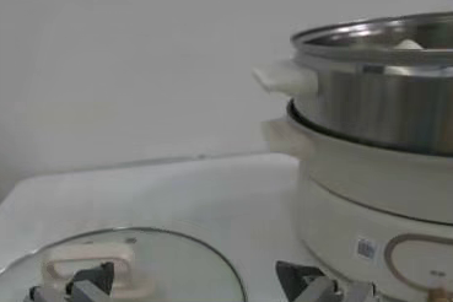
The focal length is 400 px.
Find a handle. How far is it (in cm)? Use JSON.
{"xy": [282, 76], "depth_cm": 35.7}
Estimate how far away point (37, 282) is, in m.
0.433
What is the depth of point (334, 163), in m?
0.350
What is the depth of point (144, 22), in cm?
62.8
